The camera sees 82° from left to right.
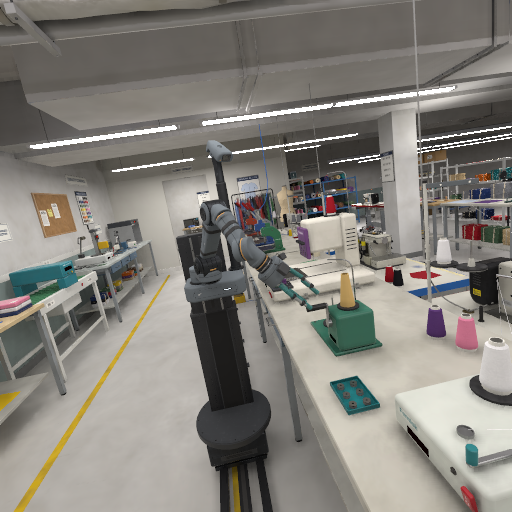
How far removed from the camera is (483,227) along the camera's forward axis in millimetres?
4300

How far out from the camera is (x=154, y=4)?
1255 mm

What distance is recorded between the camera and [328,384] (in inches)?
35.81

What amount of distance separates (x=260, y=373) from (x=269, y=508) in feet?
3.68

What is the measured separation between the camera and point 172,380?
8.456ft

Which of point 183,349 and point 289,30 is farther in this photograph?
point 183,349

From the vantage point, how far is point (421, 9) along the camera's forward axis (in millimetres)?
2211

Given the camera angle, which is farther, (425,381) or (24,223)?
(24,223)

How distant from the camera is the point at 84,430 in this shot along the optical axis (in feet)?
7.01

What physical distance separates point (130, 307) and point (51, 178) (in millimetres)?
2268

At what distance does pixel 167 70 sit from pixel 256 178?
16.162 ft

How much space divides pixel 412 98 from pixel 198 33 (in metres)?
3.39

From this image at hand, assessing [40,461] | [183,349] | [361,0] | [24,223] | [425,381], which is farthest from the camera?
[24,223]

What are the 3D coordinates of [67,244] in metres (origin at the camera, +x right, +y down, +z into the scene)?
(-2.861, -0.175, 4.465)

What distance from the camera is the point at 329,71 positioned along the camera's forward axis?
231.7 centimetres

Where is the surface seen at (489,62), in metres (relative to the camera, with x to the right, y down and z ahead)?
(2.185, -1.811, 2.753)

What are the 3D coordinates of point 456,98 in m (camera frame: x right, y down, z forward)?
(2.978, -2.339, 4.369)

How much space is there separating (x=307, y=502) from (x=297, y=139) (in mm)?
5962

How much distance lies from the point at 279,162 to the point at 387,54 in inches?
187.63

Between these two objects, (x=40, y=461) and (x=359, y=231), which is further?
(x=359, y=231)

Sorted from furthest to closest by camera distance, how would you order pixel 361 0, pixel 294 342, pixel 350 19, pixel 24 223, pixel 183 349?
pixel 24 223 → pixel 183 349 → pixel 350 19 → pixel 361 0 → pixel 294 342

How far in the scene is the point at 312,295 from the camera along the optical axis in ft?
5.48

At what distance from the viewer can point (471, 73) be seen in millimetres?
3010
